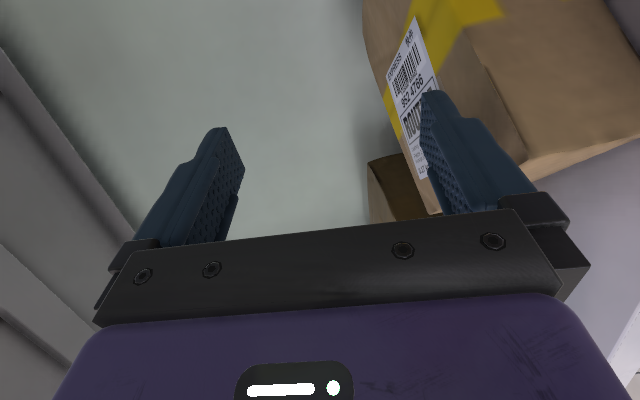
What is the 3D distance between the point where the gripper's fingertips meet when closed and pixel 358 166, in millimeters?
311

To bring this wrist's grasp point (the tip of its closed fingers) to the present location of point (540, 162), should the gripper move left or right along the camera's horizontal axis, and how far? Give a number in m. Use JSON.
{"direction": "right", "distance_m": 0.094}

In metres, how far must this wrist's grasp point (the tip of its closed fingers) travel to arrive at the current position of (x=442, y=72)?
0.07

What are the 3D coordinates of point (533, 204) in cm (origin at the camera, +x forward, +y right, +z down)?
(7.4, 5.4, 0.1)

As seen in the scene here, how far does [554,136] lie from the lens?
4.74 inches

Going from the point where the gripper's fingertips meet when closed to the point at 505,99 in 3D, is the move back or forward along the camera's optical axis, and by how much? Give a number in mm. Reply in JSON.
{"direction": "back", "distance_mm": 25}

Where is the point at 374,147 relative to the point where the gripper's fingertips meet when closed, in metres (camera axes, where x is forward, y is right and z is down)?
(0.293, 0.081, -0.046)

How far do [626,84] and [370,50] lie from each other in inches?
7.24

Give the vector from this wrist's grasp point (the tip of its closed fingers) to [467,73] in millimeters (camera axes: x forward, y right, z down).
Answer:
(-10, 68, -27)

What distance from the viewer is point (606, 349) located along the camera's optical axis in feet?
0.62

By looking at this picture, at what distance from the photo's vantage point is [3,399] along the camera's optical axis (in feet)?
0.77

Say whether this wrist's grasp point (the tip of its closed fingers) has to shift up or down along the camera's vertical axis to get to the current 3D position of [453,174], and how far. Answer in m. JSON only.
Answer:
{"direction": "down", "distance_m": 0.025}

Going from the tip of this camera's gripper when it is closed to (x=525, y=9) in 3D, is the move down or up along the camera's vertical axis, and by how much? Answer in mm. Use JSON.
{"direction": "up", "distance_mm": 54}

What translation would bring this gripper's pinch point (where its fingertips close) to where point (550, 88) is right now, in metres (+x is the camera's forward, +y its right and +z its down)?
(-0.025, 0.096, -0.014)

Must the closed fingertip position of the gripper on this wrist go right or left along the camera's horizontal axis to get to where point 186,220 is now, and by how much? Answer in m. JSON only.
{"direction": "left", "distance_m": 0.048}

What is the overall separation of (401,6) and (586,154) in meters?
0.13

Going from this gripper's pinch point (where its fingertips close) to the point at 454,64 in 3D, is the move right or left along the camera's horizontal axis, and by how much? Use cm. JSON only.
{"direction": "right", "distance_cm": 6.6}

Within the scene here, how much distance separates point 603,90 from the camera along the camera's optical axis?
124 mm

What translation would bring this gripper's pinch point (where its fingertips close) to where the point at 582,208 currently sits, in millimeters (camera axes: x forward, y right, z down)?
(27, 157, 39)

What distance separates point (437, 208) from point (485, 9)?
0.412 ft
